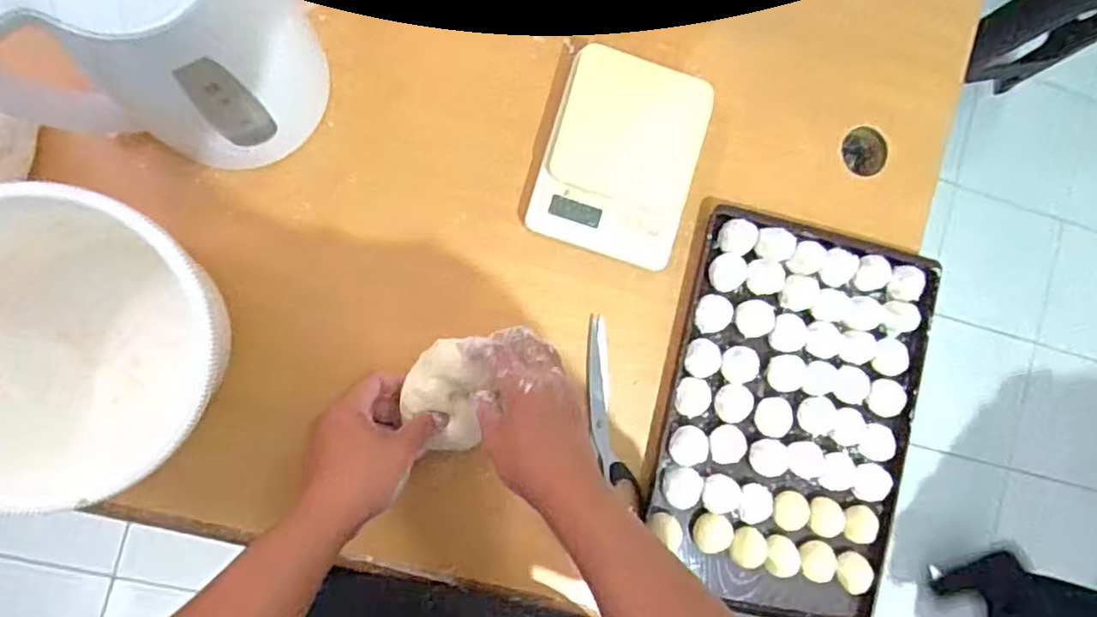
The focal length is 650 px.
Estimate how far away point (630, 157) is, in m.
0.573
